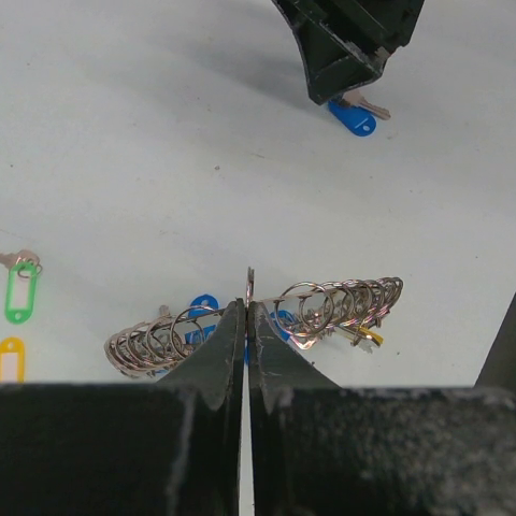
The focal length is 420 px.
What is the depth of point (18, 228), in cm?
34.9
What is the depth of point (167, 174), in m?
0.353
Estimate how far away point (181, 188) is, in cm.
34.9
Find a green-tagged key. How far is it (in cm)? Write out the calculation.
Location: (24, 273)
Opposite edges: (16, 322), (25, 261)
Size in the image = sqrt((25 - 16)^2 + (322 - 261)^2) = 62 px
Actual size: about 4.9 cm
Depth = focal length * actual size / size in the image = 420 * 4.9 / 62 = 33.2 cm
